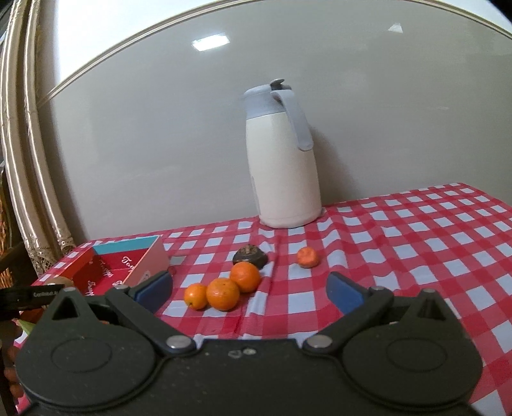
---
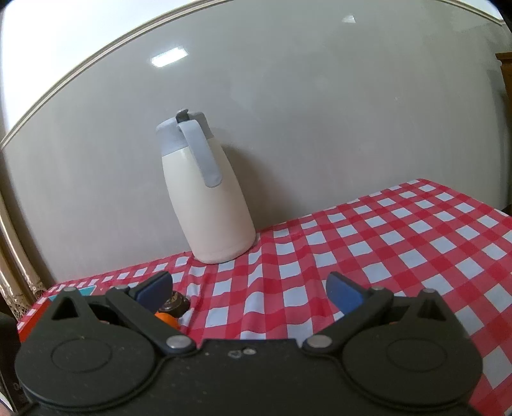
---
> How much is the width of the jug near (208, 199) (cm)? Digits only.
11.6
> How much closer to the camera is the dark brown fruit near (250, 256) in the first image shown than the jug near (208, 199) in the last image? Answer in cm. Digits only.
5.0
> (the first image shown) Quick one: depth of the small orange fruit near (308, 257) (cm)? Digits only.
29.6
